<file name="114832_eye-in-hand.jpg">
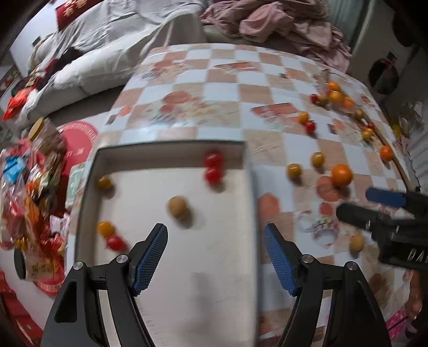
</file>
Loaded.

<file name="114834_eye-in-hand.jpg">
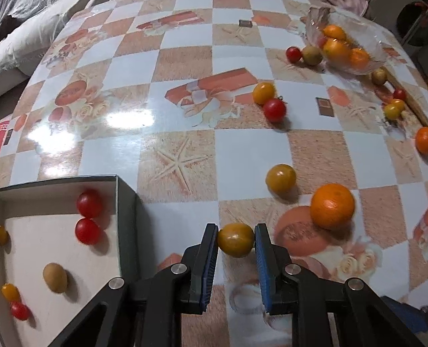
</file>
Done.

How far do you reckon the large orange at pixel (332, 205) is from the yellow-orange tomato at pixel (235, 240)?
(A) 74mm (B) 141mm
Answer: (A)
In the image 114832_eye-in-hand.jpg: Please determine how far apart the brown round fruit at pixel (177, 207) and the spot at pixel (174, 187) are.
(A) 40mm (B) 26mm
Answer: (A)
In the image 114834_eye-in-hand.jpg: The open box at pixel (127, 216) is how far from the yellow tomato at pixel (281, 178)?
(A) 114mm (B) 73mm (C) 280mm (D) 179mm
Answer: (A)
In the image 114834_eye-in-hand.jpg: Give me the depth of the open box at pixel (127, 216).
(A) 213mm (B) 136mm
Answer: (B)
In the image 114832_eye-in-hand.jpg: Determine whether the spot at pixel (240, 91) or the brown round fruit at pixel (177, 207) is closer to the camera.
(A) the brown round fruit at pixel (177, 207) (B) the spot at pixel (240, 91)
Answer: (A)
